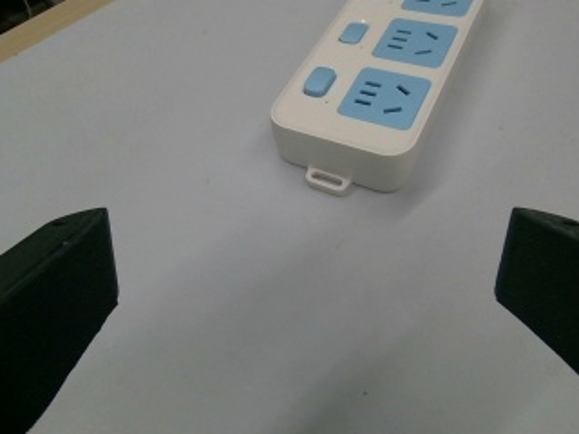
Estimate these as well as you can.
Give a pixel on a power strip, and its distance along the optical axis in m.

(368, 85), 0.188 m

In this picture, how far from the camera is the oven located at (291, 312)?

Not found

